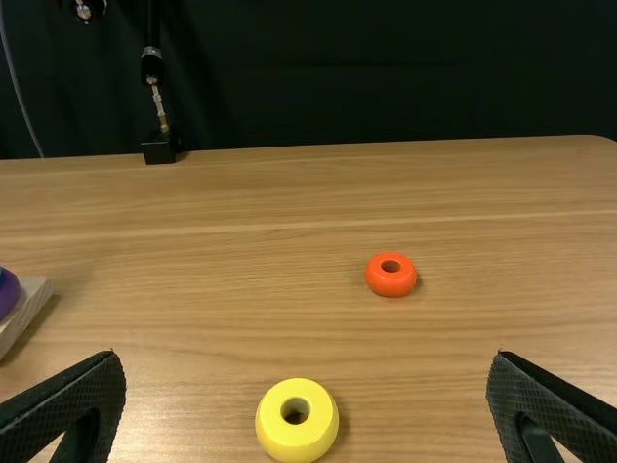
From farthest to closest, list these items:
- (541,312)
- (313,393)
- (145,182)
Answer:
1. (145,182)
2. (541,312)
3. (313,393)

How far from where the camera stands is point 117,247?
1.314 ft

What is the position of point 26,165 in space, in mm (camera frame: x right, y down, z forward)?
(-452, -106, 597)

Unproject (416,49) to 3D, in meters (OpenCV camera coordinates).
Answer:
(0.181, -0.306, 0.635)

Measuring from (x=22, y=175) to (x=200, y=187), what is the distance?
11.68 inches

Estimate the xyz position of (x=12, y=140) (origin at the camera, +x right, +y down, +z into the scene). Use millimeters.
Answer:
(-584, -180, 733)

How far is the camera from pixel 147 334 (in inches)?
11.79

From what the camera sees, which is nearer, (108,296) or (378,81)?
(108,296)

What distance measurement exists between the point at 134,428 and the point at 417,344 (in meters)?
0.201

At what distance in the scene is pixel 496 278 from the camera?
33.7cm

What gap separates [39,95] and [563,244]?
0.855m

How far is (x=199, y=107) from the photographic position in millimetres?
696

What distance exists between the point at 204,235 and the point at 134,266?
0.077m

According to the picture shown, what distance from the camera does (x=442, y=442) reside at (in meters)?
0.222

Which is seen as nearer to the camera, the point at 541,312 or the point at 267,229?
the point at 541,312

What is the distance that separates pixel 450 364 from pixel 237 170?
39.1 centimetres

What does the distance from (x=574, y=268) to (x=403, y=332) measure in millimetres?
184

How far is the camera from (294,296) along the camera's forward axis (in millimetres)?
328

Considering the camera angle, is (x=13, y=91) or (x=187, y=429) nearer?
(x=187, y=429)

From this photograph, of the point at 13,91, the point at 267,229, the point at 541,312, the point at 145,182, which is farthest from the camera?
the point at 13,91

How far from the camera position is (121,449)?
0.225m

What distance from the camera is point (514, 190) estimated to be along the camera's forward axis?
465 mm

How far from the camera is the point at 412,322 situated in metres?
0.299
